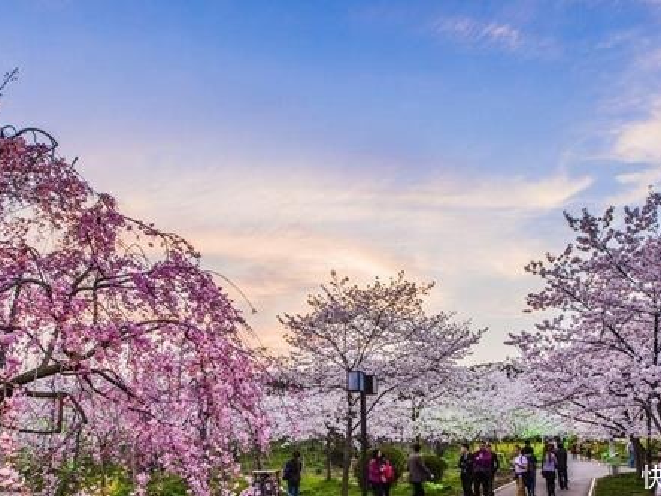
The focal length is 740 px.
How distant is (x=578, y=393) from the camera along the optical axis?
15865mm

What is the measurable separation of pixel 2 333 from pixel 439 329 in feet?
68.3

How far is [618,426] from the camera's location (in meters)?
17.7

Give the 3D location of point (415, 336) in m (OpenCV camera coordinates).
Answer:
(2.92, 3.04, 25.25)

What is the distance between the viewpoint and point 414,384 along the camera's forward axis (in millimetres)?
25006

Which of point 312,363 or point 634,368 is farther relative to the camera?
point 312,363

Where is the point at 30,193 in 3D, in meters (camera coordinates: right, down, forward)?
(-2.91, -0.53, 7.39)

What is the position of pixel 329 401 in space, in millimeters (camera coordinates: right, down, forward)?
(-42, 5548, 26935)

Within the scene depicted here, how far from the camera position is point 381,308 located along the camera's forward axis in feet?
81.4

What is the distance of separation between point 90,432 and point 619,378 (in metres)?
10.1

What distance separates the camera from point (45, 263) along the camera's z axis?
7.16 metres

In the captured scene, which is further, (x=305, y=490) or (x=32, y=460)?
(x=305, y=490)

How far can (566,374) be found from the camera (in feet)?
52.4

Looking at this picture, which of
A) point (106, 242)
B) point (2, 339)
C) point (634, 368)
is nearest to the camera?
point (2, 339)

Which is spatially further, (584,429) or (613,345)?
(584,429)

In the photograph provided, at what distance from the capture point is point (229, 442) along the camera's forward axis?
7.36 metres

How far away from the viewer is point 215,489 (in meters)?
7.58

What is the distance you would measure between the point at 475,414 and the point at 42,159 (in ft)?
105

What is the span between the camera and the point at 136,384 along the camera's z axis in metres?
6.81

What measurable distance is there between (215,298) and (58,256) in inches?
71.5

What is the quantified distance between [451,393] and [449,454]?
2792 centimetres

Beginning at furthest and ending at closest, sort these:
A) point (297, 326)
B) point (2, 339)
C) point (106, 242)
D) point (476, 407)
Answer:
point (476, 407) → point (297, 326) → point (106, 242) → point (2, 339)

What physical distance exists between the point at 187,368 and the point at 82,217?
73.1 inches
